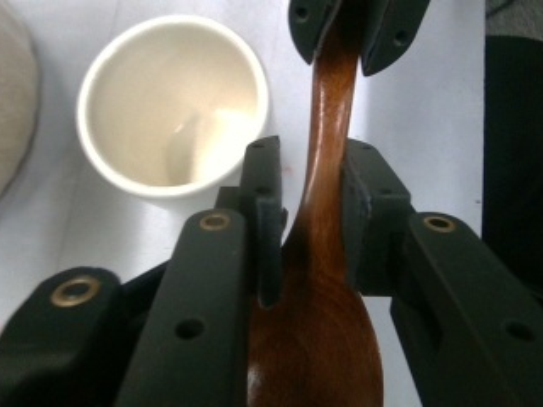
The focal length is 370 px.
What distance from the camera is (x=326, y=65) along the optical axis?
3.75 inches

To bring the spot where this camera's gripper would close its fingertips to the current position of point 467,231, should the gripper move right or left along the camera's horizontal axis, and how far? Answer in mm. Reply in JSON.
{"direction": "right", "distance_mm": 30}

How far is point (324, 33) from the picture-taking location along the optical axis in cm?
9.5

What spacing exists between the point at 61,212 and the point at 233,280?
6.43 inches

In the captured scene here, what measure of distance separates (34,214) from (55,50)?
0.305 ft

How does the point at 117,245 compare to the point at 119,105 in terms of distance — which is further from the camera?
the point at 117,245

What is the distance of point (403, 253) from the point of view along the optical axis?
0.251 feet

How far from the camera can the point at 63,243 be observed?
187mm

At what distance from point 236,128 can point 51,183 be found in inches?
3.95

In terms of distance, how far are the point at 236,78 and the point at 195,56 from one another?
17mm

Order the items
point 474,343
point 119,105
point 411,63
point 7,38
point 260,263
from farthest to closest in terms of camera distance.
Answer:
1. point 411,63
2. point 7,38
3. point 119,105
4. point 260,263
5. point 474,343

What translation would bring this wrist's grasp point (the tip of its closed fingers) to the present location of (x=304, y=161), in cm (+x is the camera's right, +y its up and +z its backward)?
(0.9, 1.6, -7.6)

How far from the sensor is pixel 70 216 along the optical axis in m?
0.19

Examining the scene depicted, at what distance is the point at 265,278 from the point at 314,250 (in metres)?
0.02

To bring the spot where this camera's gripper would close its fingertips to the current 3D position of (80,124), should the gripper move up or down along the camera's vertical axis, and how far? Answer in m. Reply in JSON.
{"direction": "up", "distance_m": 0.021}

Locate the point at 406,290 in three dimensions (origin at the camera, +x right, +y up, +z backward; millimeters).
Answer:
(28, -18, -75)

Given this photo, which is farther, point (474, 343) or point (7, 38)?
point (7, 38)

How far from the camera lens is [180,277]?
62 millimetres

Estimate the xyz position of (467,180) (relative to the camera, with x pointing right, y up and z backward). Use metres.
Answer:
(0.095, 0.011, -0.174)

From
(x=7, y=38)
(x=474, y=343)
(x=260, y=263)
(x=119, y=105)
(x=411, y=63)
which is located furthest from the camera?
(x=411, y=63)

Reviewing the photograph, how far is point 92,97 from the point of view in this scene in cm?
12.4

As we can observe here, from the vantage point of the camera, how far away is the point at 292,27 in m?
0.09

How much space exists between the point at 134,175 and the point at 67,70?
11.4 centimetres

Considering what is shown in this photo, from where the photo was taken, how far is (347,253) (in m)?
0.09

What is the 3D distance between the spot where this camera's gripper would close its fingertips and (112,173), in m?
0.06

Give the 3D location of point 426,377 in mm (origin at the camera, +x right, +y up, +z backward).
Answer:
(28, -31, -65)

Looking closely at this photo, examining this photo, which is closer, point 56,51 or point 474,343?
point 474,343
